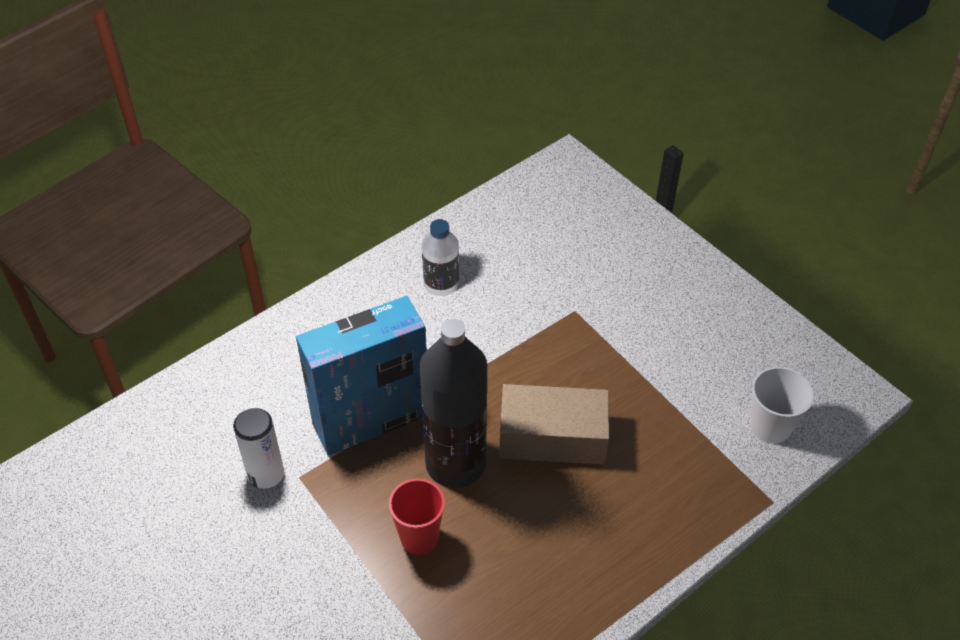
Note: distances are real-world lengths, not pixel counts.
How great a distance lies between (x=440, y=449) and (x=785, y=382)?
0.519 meters

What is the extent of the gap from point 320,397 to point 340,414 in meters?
0.061

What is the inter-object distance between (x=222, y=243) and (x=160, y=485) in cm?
90.5

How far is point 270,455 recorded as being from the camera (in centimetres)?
159.2

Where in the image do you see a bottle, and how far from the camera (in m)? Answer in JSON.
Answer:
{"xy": [440, 259], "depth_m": 1.808}

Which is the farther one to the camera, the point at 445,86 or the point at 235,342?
the point at 445,86

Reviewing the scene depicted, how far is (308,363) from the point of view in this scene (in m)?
1.530

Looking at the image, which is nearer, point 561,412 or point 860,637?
point 561,412

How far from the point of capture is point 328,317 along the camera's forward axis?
184.8 centimetres

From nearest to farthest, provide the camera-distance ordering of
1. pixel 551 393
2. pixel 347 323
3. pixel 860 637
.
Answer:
pixel 347 323, pixel 551 393, pixel 860 637

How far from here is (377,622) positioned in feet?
5.004

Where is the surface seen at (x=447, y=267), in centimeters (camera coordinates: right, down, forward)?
(-5.1, -8.3, 182.6)

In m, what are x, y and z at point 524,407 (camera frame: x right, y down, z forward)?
(0.064, 0.125, 1.658)

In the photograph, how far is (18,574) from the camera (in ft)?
5.136

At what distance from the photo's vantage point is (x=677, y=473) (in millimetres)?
1671

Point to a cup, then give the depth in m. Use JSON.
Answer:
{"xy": [781, 399], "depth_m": 1.716}

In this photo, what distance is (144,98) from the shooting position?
135.79 inches

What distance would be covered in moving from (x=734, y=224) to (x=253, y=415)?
6.229ft

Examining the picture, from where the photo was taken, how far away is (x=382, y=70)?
11.603 feet
